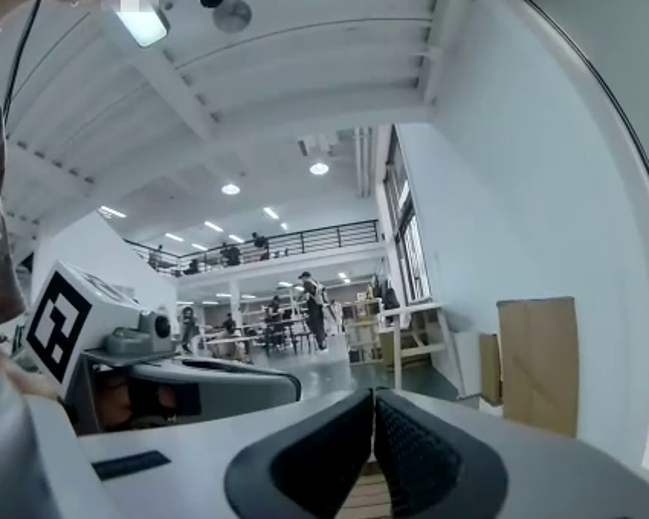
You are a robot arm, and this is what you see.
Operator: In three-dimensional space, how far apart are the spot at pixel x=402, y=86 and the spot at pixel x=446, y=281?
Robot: 1.94 meters
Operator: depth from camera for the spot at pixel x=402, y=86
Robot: 1.76 meters
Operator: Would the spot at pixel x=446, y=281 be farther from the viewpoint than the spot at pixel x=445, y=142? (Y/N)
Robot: Y
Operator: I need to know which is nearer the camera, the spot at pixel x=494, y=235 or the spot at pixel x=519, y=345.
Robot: the spot at pixel x=519, y=345
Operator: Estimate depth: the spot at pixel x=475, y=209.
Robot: 1.37 meters
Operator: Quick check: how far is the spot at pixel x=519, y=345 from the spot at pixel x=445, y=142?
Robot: 1.67 meters
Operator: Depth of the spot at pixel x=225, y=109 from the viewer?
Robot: 1.88 meters
